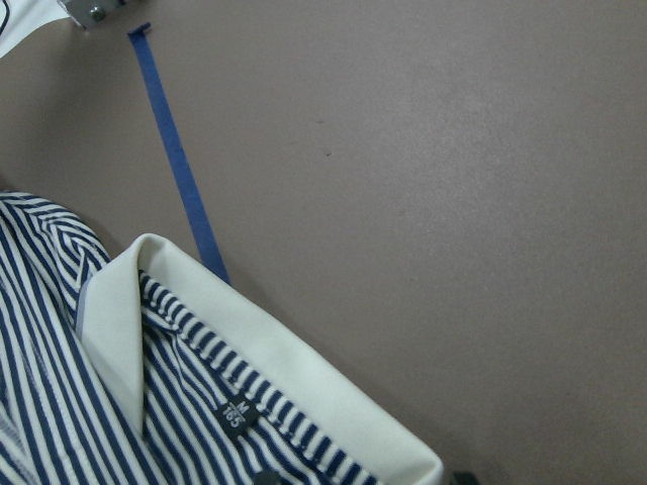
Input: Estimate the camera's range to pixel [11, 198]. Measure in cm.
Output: 26.1 cm
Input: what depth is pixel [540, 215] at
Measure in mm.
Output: 196 mm
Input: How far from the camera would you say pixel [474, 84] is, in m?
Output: 0.229 m
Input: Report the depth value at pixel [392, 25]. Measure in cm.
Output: 25.8 cm
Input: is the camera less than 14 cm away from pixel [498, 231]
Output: no
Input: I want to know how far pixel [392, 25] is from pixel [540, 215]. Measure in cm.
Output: 13.6 cm
